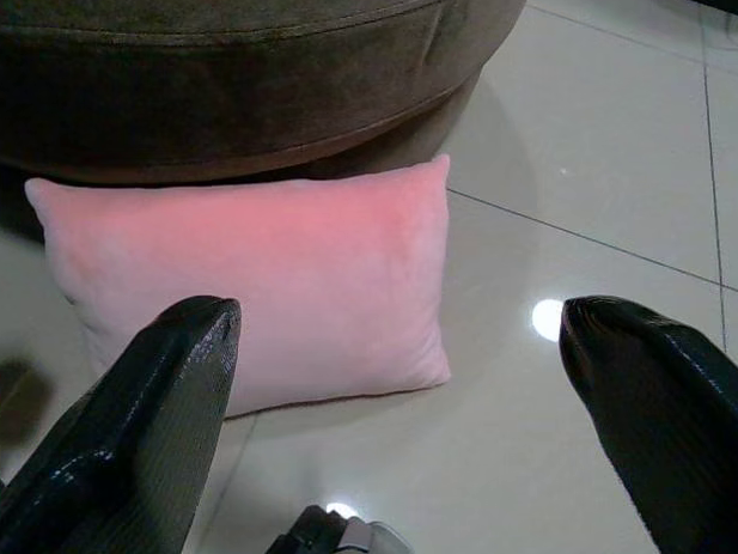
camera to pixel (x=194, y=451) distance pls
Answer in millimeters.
79 mm

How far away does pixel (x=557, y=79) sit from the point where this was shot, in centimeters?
88.6 cm

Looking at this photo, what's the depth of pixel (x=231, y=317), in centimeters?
9.9 cm

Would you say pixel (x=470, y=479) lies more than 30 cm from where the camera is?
yes

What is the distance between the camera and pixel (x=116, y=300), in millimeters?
415 mm

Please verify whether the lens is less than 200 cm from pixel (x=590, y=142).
yes

